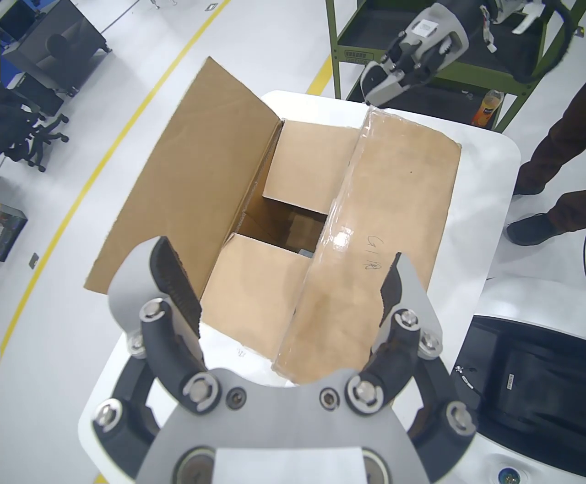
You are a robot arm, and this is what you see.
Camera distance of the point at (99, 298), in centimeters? 130.9 centimeters.
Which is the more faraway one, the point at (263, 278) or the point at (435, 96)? The point at (435, 96) lies farther out.
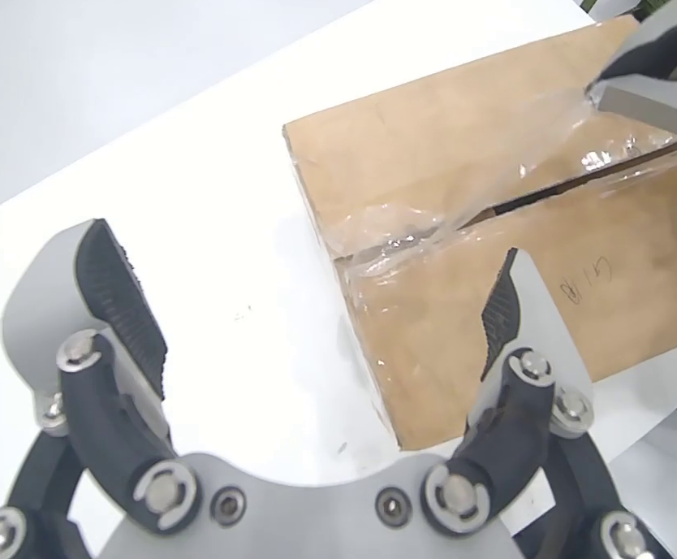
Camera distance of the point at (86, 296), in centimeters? 7.5 centimeters.
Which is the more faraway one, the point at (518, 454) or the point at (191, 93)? The point at (191, 93) lies farther out.
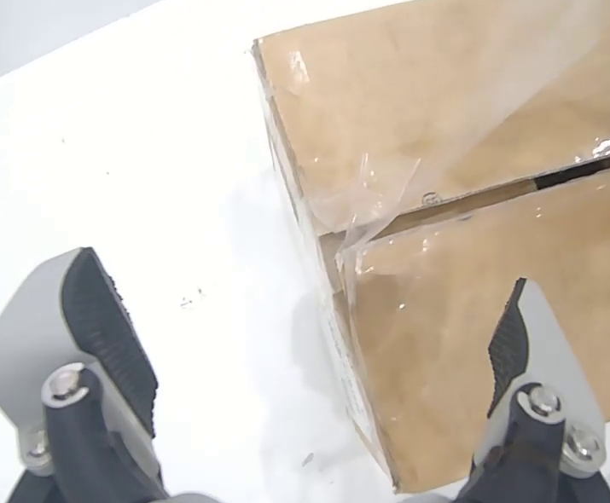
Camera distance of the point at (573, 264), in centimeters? 19.3 centimeters.
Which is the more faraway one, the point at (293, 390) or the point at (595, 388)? The point at (293, 390) lies farther out.
